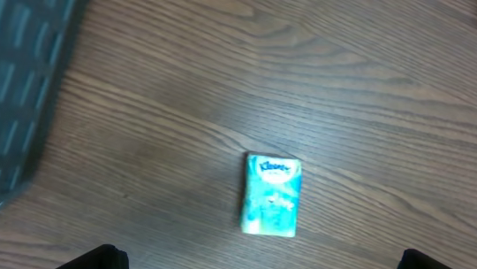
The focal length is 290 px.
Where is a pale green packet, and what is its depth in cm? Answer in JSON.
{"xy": [269, 217], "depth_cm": 26.9}
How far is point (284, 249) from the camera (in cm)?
30.2
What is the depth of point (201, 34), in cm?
28.0
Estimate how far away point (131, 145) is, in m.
0.278
